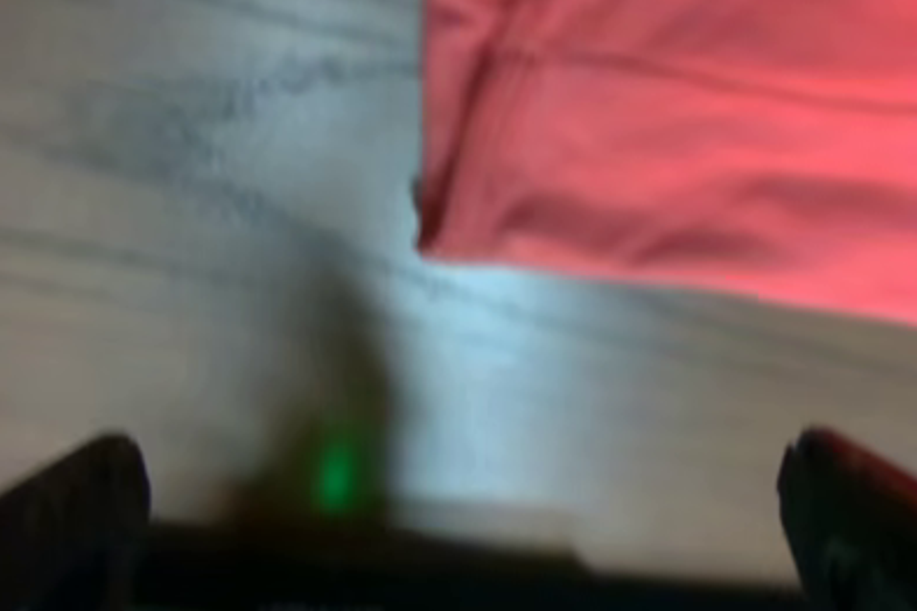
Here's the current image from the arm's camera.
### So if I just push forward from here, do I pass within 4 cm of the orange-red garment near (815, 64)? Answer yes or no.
No.

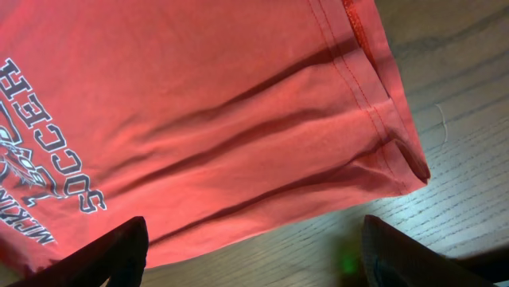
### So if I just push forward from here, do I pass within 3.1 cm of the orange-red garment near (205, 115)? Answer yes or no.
No.

